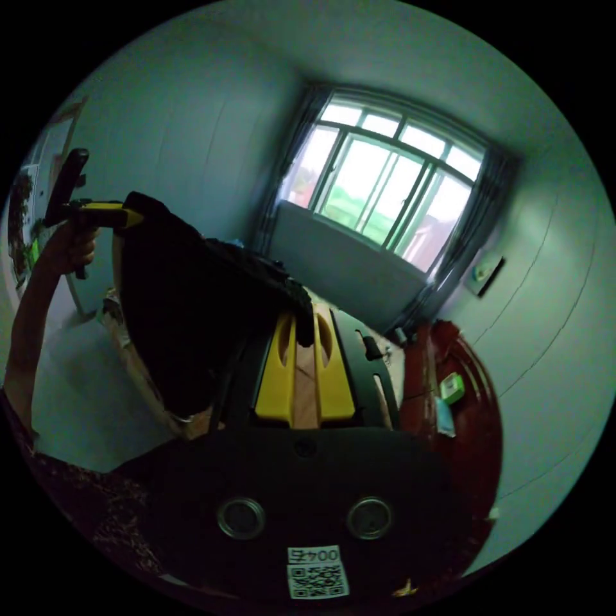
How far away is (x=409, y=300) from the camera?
7.153 ft

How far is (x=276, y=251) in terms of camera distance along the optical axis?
2.93 meters

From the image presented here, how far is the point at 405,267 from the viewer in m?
2.07

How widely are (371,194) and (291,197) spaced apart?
130.5 cm

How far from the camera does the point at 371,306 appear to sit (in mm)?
2465

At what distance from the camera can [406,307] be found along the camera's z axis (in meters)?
2.23

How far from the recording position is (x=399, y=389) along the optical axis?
132.9 centimetres

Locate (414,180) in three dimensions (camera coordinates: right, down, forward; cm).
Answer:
(135.4, -175.1, 173.9)

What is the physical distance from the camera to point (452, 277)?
1774 millimetres

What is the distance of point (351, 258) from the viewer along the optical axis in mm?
2389

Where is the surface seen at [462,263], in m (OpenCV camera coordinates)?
(1.801, -0.609, 1.641)

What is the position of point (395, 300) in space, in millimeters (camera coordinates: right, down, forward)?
(1147, -192, 2281)

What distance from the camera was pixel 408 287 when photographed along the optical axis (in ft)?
7.01
